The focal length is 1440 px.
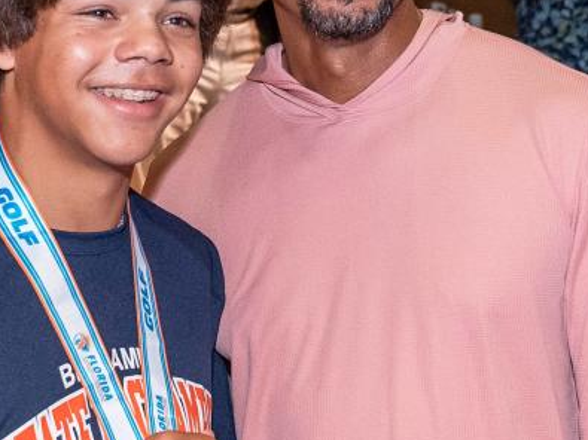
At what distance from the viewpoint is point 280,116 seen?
5.60 ft

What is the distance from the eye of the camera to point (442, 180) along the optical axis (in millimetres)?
1548

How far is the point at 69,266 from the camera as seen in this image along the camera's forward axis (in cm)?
130

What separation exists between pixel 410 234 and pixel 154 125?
0.35 metres

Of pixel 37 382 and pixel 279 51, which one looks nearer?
pixel 37 382

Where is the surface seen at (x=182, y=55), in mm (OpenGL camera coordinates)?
(-106, 156, -1362)

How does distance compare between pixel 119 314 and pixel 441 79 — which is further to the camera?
pixel 441 79

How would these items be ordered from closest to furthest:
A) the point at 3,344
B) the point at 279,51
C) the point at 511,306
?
the point at 3,344 < the point at 511,306 < the point at 279,51

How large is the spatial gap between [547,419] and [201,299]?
0.38 metres

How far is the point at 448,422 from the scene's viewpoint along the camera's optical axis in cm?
148

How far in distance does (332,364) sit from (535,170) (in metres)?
0.29

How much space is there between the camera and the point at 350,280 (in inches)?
60.5

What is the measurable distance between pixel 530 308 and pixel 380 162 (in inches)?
8.8

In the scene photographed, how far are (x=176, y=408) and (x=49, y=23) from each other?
1.26 feet

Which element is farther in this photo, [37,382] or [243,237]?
[243,237]

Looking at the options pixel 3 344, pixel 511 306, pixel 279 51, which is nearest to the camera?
pixel 3 344

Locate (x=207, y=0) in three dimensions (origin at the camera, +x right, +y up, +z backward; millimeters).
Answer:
(-87, 222, -1455)

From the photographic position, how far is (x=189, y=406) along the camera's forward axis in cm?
141

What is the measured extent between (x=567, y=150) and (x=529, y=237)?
100 millimetres

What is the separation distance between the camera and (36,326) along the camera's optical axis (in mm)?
1237

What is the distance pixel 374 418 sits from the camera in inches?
58.8

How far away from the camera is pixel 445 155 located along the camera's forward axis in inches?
61.4

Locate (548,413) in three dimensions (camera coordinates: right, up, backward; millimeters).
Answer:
(263, -202, -1521)
